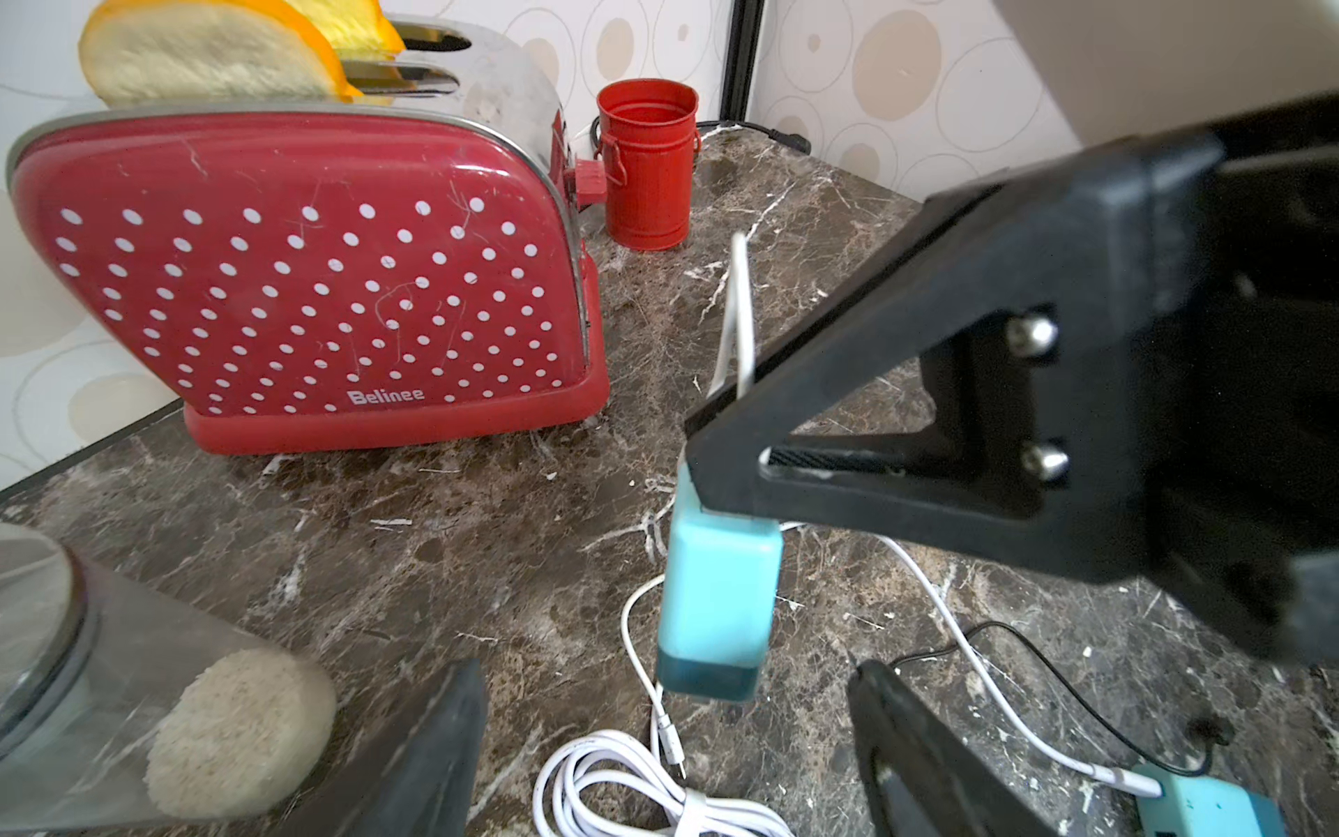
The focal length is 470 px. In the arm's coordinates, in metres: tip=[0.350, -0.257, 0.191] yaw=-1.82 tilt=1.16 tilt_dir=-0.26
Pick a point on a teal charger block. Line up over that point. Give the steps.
Teal charger block: pixel (722, 568)
Going straight down, the gripper lands at: (653, 764)
Offset right in the picture ≈ 0.013 m
Offset up in the picture ≈ 0.022 m
Picture right, in the arm's axes = (cos(yaw), sin(yaw)) = (cos(-1.82), sin(-1.82)) = (-0.247, -0.969)
Picture up, in the arm's axes = (-sin(yaw), cos(yaw)) = (0.969, -0.247)
Move = offset right × picture right + offset up × picture up = 0.013 × (-0.247, -0.969) + 0.022 × (0.969, -0.247) = (0.018, -0.018) m
New position = tip + move = (0.350, -0.257) + (0.018, -0.018) = (0.368, -0.275) m
Length of the move = √(0.018² + (-0.018)²) = 0.025 m
Lined up before moving (within 0.02 m)? 0.025 ≥ 0.02, so no
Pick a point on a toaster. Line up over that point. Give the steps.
Toaster: pixel (337, 266)
Going straight down, the gripper lands at: (653, 764)
Offset right in the picture ≈ -0.159 m
Offset up in the picture ≈ 0.178 m
Picture right, in the arm's axes = (cos(yaw), sin(yaw)) = (cos(-1.82), sin(-1.82)) = (-0.247, -0.969)
Picture up, in the arm's axes = (-sin(yaw), cos(yaw)) = (0.969, -0.247)
Move = offset right × picture right + offset up × picture up = -0.159 × (-0.247, -0.969) + 0.178 × (0.969, -0.247) = (0.212, 0.110) m
New position = tip + move = (0.350, -0.257) + (0.212, 0.110) = (0.562, -0.147) m
Length of the move = √(0.212² + 0.110²) = 0.239 m
Lined up before moving (within 0.02 m)? 0.239 ≥ 0.02, so no
